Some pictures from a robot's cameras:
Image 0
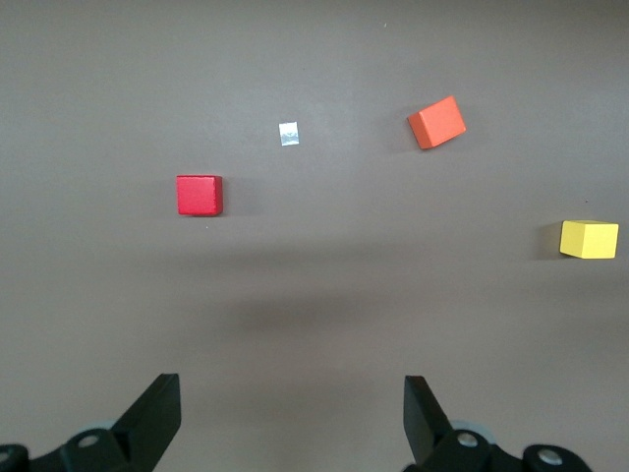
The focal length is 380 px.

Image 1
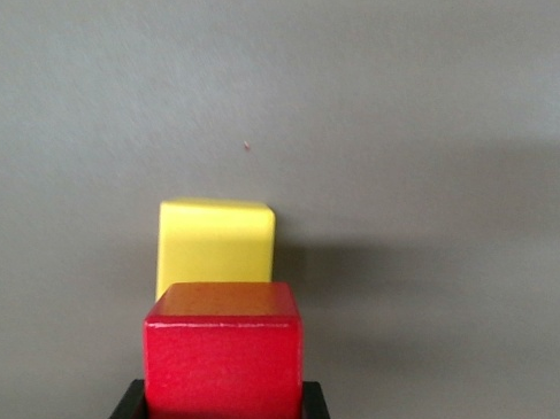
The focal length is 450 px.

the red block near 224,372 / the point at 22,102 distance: 17.9 centimeters
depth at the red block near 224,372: 13.4 centimeters
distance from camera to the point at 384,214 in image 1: 24.6 centimeters
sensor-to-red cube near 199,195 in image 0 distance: 49.2 centimeters
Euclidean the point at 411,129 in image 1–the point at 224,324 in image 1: 15.9 centimeters
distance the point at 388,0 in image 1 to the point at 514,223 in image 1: 13.8 centimeters
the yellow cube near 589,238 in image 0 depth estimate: 53.2 centimeters
